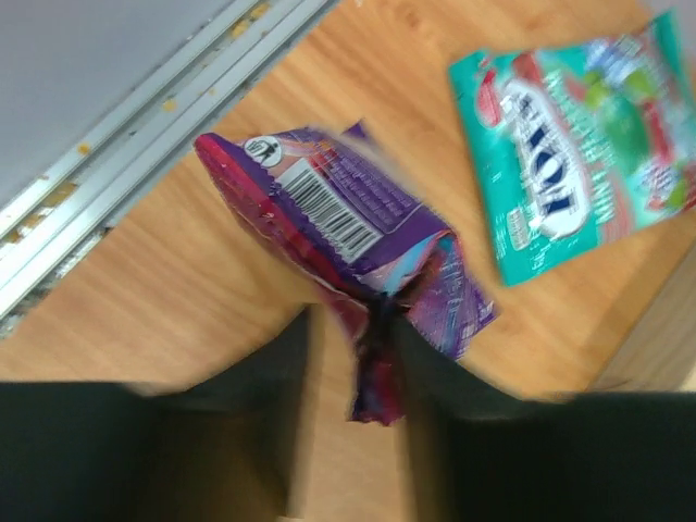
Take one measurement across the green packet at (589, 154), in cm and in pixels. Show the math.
Real size ≈ 12.4 cm
Opposite edges: (562, 48), (611, 241)
Size in the image = sqrt((611 - 562)^2 + (241 - 48)^2) = 199 px
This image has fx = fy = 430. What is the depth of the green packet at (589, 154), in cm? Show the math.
Depth = focal length * real size / size in the image = 430 * 12.4 / 199 = 26.8 cm
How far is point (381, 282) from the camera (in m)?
0.126
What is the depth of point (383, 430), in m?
0.229
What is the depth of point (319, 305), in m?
0.225
